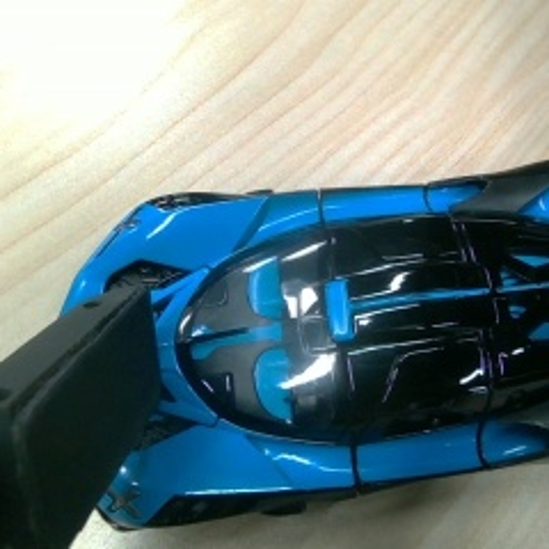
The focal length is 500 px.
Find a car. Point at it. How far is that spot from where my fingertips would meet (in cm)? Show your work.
Where the fingertips would meet: pixel (376, 307), depth ≈ 11.4 cm
Car: pixel (385, 316), depth ≈ 9.2 cm
Ahead = object depth - fingertip depth = 9.2 - 11.4 = -2.2 cm
Right of the fingertips ≈ 0.0 cm
Down from the fingertips ≈ 0.0 cm
Total distance = sqrt(ahead^2 + right^2 + down^2) = sqrt((-2.2)^2 + 0.0^2 + 0.0^2) = 2.2 cm
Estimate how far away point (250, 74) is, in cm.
15.6
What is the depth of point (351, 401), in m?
0.092
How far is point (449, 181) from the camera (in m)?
0.117
